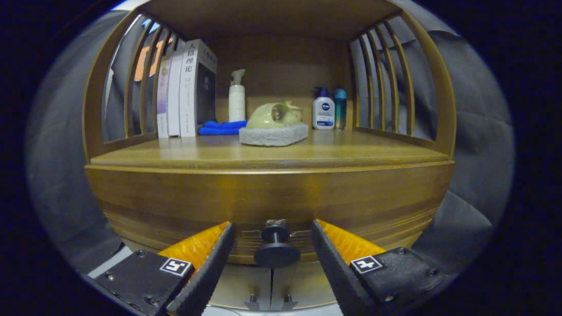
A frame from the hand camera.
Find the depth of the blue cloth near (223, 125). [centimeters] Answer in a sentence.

The estimated depth of the blue cloth near (223, 125) from the camera is 32.8 centimeters.

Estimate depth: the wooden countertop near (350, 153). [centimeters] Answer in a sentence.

The wooden countertop near (350, 153) has a depth from the camera of 15.5 centimeters.

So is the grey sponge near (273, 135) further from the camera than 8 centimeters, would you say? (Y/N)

Y

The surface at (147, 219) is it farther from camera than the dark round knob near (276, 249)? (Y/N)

Y

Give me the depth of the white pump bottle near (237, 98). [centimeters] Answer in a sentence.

The white pump bottle near (237, 98) appears at a camera distance of 39.5 centimeters.

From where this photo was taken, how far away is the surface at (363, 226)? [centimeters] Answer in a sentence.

The surface at (363, 226) is at a depth of 15.2 centimeters.

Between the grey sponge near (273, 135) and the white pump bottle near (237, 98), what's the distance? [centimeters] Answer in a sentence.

The Euclidean distance from the grey sponge near (273, 135) to the white pump bottle near (237, 98) measures 27.7 centimeters.

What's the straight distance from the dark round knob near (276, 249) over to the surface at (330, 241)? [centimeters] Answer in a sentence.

Going straight from the dark round knob near (276, 249) to the surface at (330, 241) covers 4.0 centimeters.

